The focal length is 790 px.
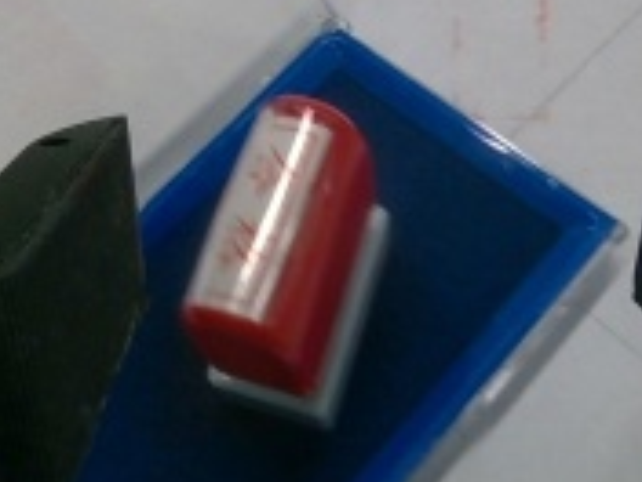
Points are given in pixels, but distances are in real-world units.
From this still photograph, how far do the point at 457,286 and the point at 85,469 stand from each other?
0.280 feet

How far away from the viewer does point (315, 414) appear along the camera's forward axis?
152mm

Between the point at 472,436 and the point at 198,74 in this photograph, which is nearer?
the point at 472,436

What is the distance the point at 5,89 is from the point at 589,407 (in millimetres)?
168

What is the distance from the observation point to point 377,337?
16.6cm

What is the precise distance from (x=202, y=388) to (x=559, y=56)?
0.401 ft

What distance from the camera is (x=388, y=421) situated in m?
0.158

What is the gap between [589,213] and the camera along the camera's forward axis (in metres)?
0.168

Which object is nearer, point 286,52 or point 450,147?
point 450,147

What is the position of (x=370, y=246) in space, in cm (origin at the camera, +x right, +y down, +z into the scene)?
(1.0, 0.1, 15.3)

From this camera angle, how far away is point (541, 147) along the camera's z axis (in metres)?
0.193

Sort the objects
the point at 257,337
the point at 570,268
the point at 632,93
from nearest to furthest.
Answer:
the point at 257,337 < the point at 570,268 < the point at 632,93

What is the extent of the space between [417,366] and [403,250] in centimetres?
2.6

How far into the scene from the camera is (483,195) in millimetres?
174

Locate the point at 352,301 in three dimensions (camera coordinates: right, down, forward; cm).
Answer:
(0.6, 1.1, 14.9)

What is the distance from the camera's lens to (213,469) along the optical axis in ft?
0.521

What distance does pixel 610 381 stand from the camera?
0.171 metres
